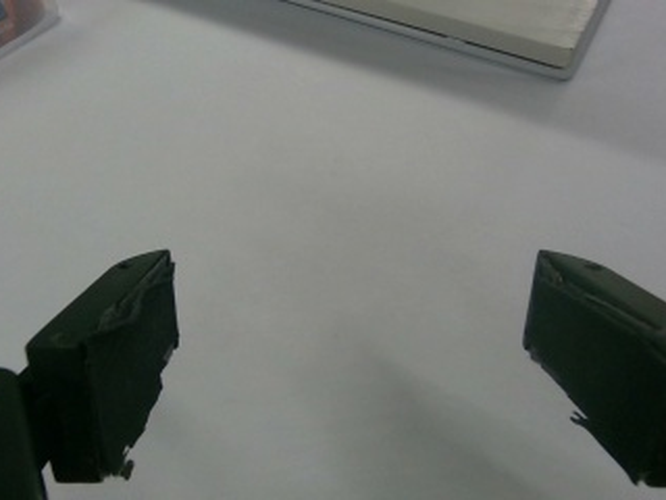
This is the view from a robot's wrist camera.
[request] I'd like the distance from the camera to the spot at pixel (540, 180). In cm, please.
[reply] 18.6
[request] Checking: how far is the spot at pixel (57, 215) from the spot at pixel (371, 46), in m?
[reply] 0.172
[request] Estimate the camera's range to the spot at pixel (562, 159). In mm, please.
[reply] 193
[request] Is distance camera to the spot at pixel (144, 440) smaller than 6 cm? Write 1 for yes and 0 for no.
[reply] 0
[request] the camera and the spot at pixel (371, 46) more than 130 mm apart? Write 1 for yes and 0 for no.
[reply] 1
